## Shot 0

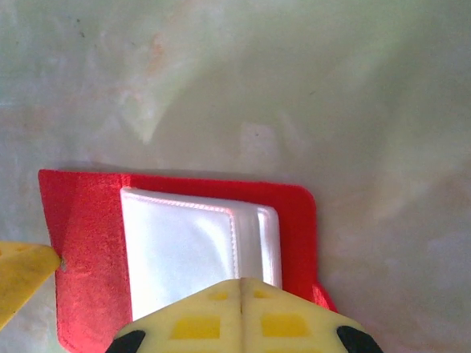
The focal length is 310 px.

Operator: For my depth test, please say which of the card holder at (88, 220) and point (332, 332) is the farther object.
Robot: I'd go with the card holder at (88, 220).
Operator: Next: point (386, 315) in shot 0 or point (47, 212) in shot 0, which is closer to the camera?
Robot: Point (386, 315) in shot 0 is the nearer one.
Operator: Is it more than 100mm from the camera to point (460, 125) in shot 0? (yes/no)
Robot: No.
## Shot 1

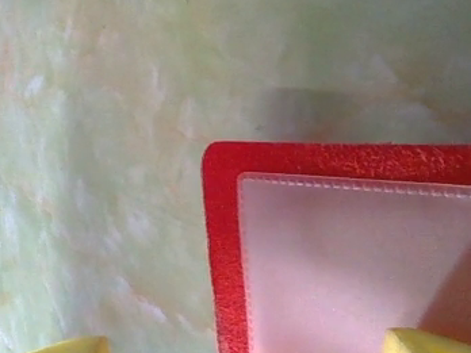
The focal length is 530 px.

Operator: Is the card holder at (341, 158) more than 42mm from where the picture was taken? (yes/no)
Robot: Yes.
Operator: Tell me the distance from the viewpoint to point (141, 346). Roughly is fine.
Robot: I'd say 201mm.
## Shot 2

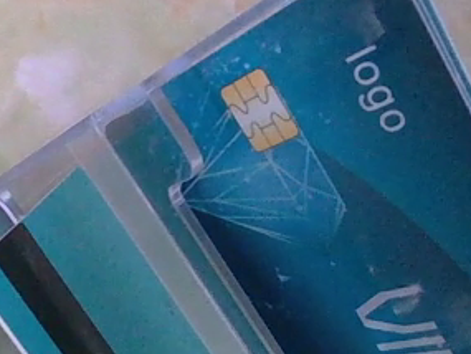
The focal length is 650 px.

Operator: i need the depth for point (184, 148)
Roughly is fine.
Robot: 101mm or so.
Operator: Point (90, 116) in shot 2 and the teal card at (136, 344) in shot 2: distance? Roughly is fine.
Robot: ~85mm
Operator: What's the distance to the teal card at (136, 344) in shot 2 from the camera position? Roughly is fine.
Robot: Roughly 96mm.
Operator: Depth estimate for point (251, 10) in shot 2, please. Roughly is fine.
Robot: I'd estimate 190mm.
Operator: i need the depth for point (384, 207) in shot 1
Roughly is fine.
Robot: Close to 91mm.
